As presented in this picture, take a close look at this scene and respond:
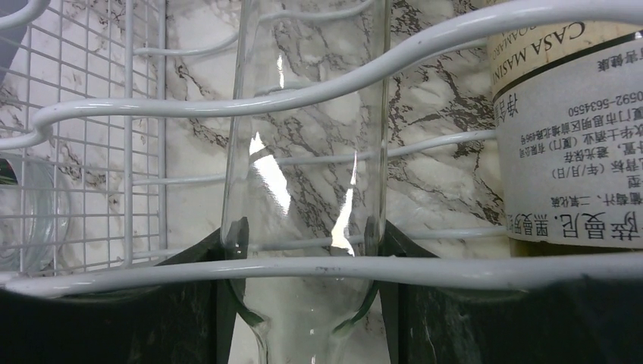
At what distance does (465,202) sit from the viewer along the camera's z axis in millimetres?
153

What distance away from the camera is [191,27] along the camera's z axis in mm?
220

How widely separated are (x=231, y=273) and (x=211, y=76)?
166 millimetres

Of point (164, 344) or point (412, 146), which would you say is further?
point (412, 146)

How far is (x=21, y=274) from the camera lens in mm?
241

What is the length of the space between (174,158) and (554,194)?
205 millimetres

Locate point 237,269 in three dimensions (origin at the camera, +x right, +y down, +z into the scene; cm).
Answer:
(-2.1, 2.1, 8.0)

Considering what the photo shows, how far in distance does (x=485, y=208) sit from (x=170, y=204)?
0.184 metres

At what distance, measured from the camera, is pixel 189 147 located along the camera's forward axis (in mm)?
210

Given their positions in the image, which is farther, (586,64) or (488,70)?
(488,70)

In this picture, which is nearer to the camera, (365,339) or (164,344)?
(164,344)

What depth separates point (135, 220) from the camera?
0.217m

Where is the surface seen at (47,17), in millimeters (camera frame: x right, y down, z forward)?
(-231, -139, 273)

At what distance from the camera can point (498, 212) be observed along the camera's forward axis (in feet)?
0.483

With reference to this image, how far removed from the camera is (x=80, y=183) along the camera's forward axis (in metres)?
0.242

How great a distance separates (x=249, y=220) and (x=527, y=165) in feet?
0.289

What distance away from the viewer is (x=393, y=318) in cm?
11.0
